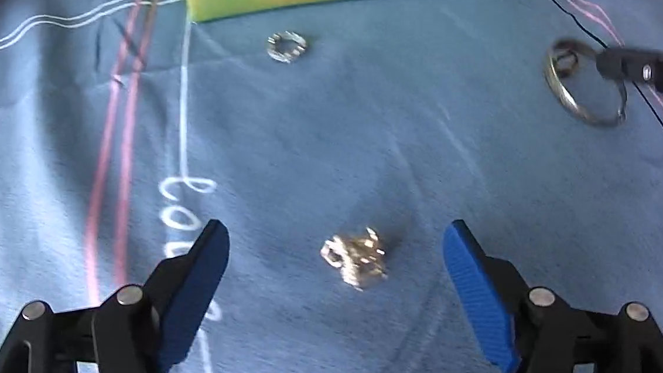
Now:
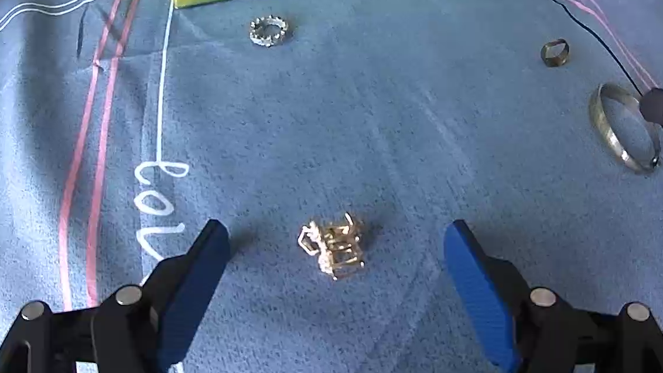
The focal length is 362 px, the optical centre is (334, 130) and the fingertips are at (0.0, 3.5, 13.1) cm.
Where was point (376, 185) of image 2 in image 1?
[396, 200]
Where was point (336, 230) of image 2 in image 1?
[358, 243]
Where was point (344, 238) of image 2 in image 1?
[367, 251]
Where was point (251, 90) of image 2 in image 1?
[272, 106]
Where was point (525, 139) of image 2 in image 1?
[537, 153]
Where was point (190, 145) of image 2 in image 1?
[214, 162]
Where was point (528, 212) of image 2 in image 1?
[540, 223]
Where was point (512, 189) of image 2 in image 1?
[524, 201]
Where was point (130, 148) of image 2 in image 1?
[155, 163]
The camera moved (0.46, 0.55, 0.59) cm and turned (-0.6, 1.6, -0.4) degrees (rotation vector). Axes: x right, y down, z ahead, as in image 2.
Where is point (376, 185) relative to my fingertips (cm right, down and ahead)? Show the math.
Same point in image 1: (396, 200)
Lens distortion: too large to triangulate
Estimated depth ≈ 14.0 cm
Right of the camera = (x - centre x) * depth / focal length = (376 - 334) * 14.0 / 362 = 1.6 cm
Down from the camera = (y - centre y) * depth / focal length = (185 - 130) * 14.0 / 362 = 2.1 cm
Offset = (right, down, depth) - fingertips = (1.6, 2.1, 14.0) - (0.0, 3.5, 13.1) = (1.6, -1.4, 0.9) cm
Between the fingers? maybe
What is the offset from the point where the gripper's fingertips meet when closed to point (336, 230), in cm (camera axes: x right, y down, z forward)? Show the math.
Same point in image 1: (358, 243)
Lens distortion: too large to triangulate
Estimated depth ≈ 11.8 cm
Right of the camera = (x - centre x) * depth / focal length = (336 - 334) * 11.8 / 362 = 0.1 cm
Down from the camera = (y - centre y) * depth / focal length = (230 - 130) * 11.8 / 362 = 3.3 cm
Offset = (right, down, depth) - fingertips = (0.1, 3.3, 11.8) - (0.0, 3.5, 13.1) = (0.1, -0.2, -1.3) cm
Between the fingers? yes
